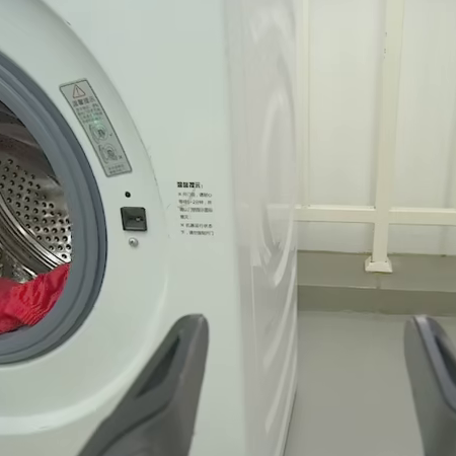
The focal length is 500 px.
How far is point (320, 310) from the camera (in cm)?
122.9
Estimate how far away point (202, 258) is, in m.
0.425
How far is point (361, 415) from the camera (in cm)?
86.5
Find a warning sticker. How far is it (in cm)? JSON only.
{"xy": [81, 98], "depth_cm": 40.7}
